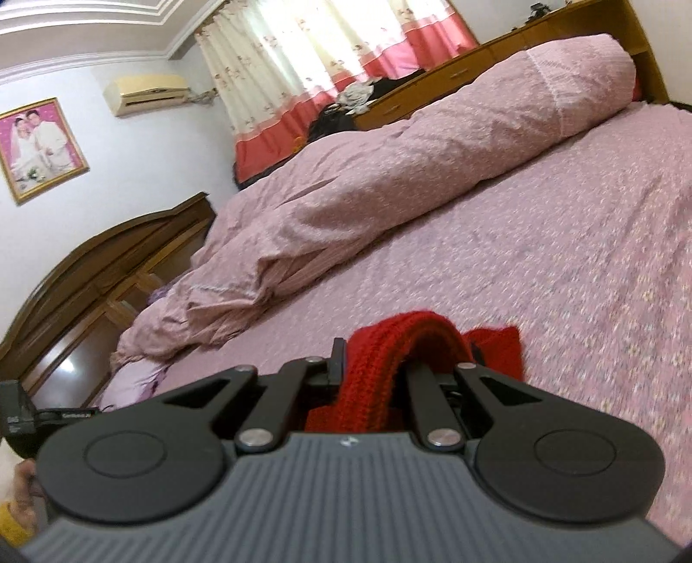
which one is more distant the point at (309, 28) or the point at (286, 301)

the point at (309, 28)

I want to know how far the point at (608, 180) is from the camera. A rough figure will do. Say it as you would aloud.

thirty-four centimetres

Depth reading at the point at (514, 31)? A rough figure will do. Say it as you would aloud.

one hundred forty-nine centimetres

